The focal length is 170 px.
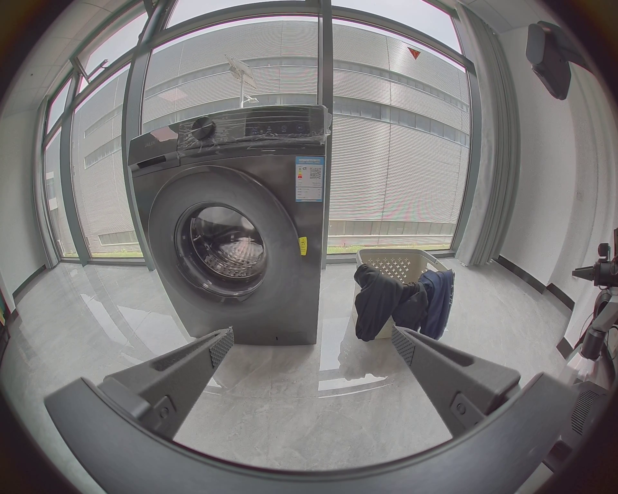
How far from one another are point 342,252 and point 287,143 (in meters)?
1.149

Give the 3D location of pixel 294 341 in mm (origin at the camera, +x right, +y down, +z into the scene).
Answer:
(-58, 395, 640)

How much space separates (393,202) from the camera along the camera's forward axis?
1253mm

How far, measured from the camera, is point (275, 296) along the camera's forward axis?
51.8 cm

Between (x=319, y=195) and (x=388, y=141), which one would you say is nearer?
(x=319, y=195)

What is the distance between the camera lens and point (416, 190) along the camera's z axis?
122.3 cm

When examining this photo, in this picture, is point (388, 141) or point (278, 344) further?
point (388, 141)

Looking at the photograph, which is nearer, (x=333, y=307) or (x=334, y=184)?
(x=333, y=307)

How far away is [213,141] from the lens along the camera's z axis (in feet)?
1.064

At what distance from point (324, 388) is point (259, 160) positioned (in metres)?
0.747

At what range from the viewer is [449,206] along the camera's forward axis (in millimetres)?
1309

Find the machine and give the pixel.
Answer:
[238,225]

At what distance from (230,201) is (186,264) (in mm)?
291

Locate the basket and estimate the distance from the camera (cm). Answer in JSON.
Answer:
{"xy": [403, 267], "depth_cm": 79.2}

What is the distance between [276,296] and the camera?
518 mm

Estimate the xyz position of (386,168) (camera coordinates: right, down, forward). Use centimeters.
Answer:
(59.2, -60.2, 113.4)

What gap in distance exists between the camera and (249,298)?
0.523m

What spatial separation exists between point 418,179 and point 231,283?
151.1 cm

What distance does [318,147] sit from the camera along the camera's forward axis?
35.4 centimetres
